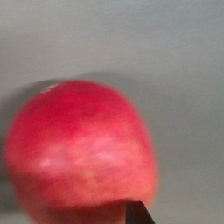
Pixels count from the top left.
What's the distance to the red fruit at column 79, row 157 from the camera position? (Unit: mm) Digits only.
163
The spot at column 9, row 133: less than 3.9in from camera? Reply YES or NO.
NO
